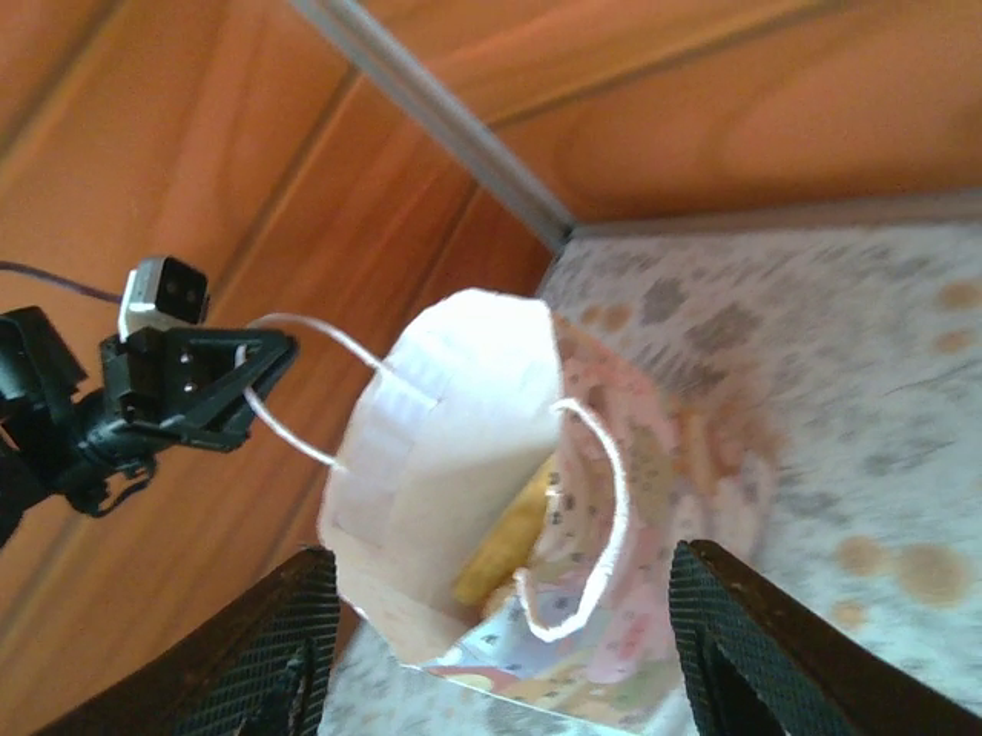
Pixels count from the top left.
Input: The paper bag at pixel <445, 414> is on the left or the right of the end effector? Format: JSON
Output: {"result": "left"}
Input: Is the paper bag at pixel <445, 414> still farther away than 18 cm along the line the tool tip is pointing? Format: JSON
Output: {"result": true}
